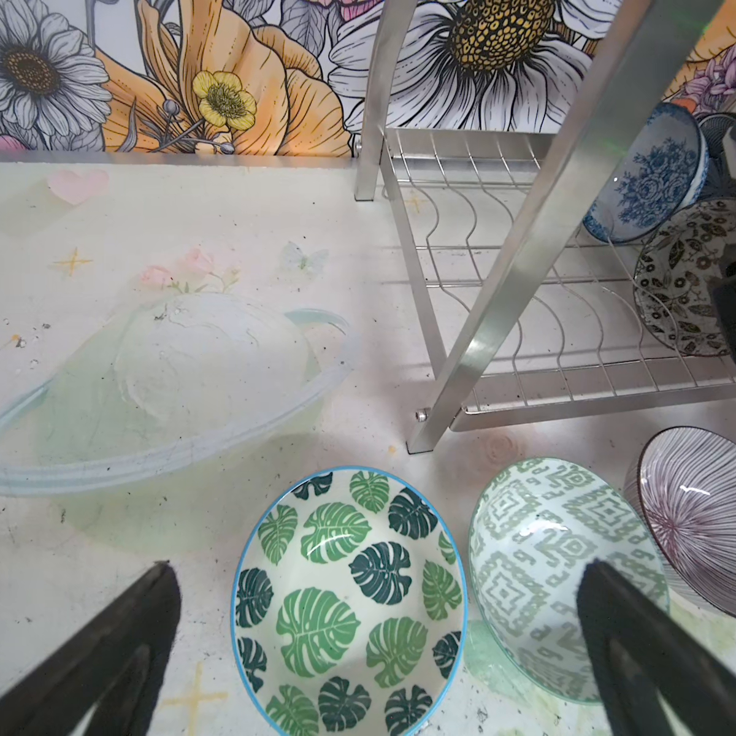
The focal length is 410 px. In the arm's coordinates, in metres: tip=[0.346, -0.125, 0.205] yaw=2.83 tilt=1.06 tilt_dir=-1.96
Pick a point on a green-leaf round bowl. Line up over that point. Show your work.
Green-leaf round bowl: pixel (349, 598)
Spot straight below the gripper: (335, 627)
Error right in the picture ~ 0.008 m
Error up in the picture ~ 0.014 m
Picture right, in the arm's axes = (cos(yaw), sin(yaw)) = (cos(2.83), sin(2.83)) = (-0.952, 0.307)
Picture up, in the arm's axes = (-sin(yaw), cos(yaw)) = (-0.307, -0.952)
Move = error right * picture right + error up * picture up = 0.008 * (-0.952, 0.307) + 0.014 * (-0.307, -0.952) = (-0.012, -0.011) m
New position = tip + move = (0.346, -0.125) + (-0.012, -0.011) = (0.334, -0.136) m
Length of the move = sqrt((-0.012)**2 + (-0.011)**2) = 0.016 m
Lined up before moving (within 0.02 m)? 0.016 < 0.02, so yes
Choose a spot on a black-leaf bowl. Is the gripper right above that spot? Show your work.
Black-leaf bowl: pixel (674, 287)
Spot straight below the gripper: (335, 627)
Error right in the picture ~ 0.297 m
Error up in the picture ~ 0.248 m
Picture right, in the arm's axes = (cos(yaw), sin(yaw)) = (cos(2.83), sin(2.83)) = (-0.952, 0.307)
Picture up, in the arm's axes = (-sin(yaw), cos(yaw)) = (-0.307, -0.952)
Move = error right * picture right + error up * picture up = 0.297 * (-0.952, 0.307) + 0.248 * (-0.307, -0.952) = (-0.359, -0.145) m
New position = tip + move = (0.346, -0.125) + (-0.359, -0.145) = (-0.013, -0.270) m
Length of the move = sqrt((-0.359)**2 + (-0.145)**2) = 0.387 m
Lined up (within 0.02 m)? 0.387 >= 0.02, so no
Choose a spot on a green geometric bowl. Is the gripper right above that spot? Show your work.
Green geometric bowl: pixel (527, 541)
Spot straight below the gripper: (335, 627)
Error right in the picture ~ 0.131 m
Error up in the picture ~ 0.047 m
Picture right, in the arm's axes = (cos(yaw), sin(yaw)) = (cos(2.83), sin(2.83)) = (-0.952, 0.307)
Picture up, in the arm's axes = (-sin(yaw), cos(yaw)) = (-0.307, -0.952)
Move = error right * picture right + error up * picture up = 0.131 * (-0.952, 0.307) + 0.047 * (-0.307, -0.952) = (-0.139, -0.005) m
New position = tip + move = (0.346, -0.125) + (-0.139, -0.005) = (0.207, -0.130) m
Length of the move = sqrt((-0.139)**2 + (-0.005)**2) = 0.139 m
Lined up (within 0.02 m)? 0.139 >= 0.02, so no
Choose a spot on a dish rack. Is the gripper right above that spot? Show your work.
Dish rack: pixel (509, 255)
Spot straight below the gripper: (335, 627)
Error right in the picture ~ 0.050 m
Error up in the picture ~ 0.105 m
Picture right, in the arm's axes = (cos(yaw), sin(yaw)) = (cos(2.83), sin(2.83)) = (-0.952, 0.307)
Picture up, in the arm's axes = (-sin(yaw), cos(yaw)) = (-0.307, -0.952)
Move = error right * picture right + error up * picture up = 0.050 * (-0.952, 0.307) + 0.105 * (-0.307, -0.952) = (-0.080, -0.085) m
New position = tip + move = (0.346, -0.125) + (-0.080, -0.085) = (0.266, -0.210) m
Length of the move = sqrt((-0.080)**2 + (-0.085)**2) = 0.117 m
Lined up (within 0.02 m)? 0.117 >= 0.02, so no
